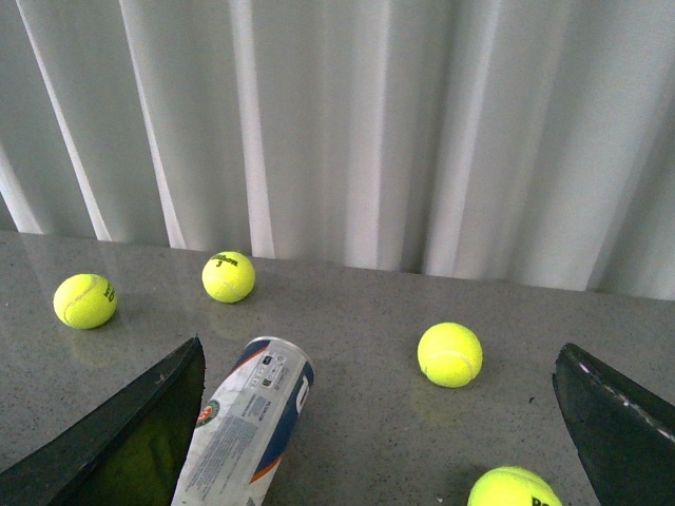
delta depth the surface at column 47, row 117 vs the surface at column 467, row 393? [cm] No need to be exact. ~18 cm
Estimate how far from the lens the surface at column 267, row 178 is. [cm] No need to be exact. ~59 cm
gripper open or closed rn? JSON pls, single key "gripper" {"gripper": "open"}
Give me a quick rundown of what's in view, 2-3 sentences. Four yellow-green tennis balls are spread out on a dark grey speckled surface, along with a white, blue and orange cylindrical can lying on its side. A pale grey curtain hangs behind the surface. Two dark gripper fingers come in from the left and right edges.
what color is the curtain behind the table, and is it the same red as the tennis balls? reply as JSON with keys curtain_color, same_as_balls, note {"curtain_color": "light grey", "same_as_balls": false, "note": "The tennis balls are not red, they are yellow-green."}
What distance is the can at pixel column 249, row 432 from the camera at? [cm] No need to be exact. ~31 cm
